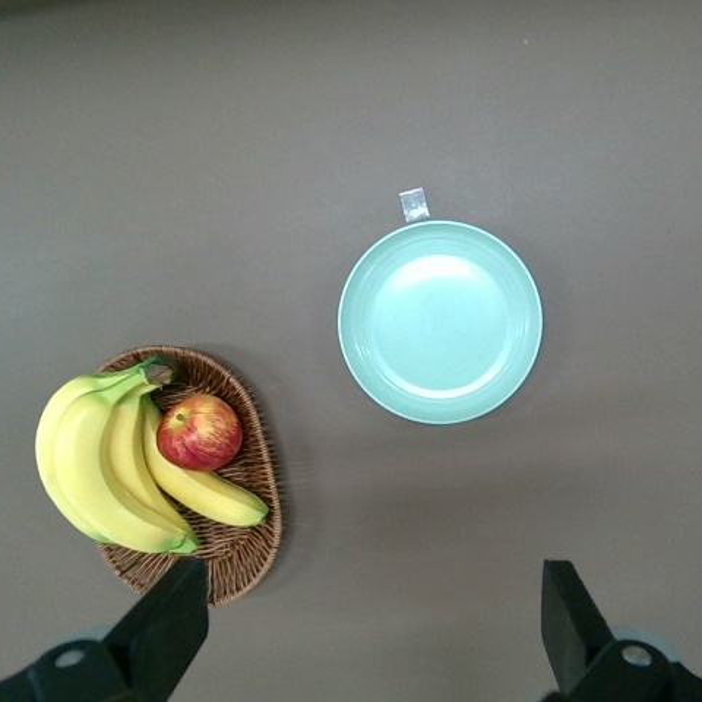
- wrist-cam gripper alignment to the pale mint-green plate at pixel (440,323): 3.8 cm to the right / 6.0 cm up
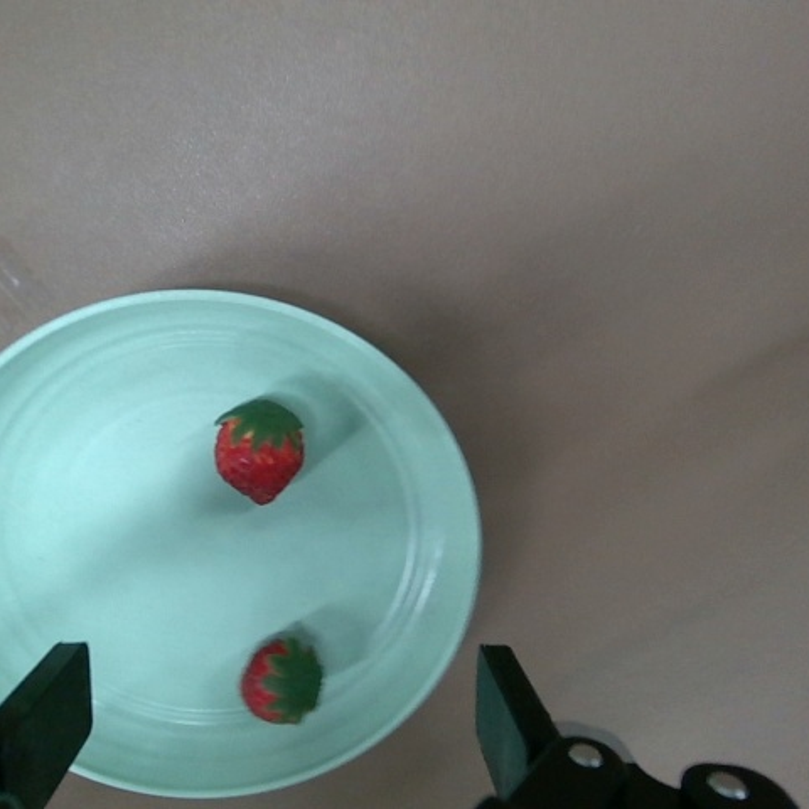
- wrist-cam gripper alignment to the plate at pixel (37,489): 9.6 cm to the left / 2.7 cm up
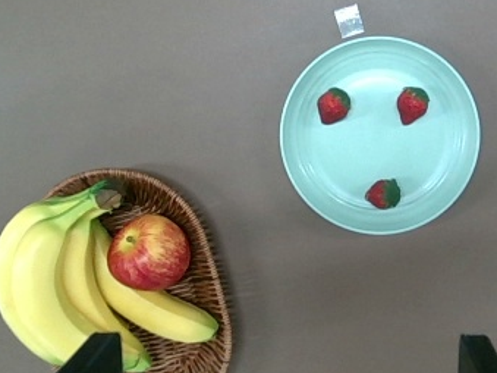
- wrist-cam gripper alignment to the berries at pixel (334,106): 1.6 cm to the right / 5.1 cm up
